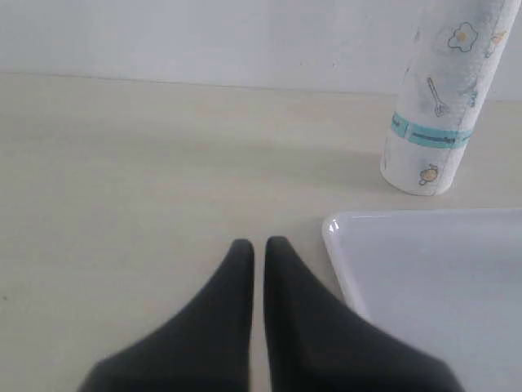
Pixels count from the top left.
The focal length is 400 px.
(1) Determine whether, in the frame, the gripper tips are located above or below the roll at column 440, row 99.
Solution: below
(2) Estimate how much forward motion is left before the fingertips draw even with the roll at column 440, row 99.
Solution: 11.5 in
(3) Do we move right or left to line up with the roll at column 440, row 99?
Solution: right
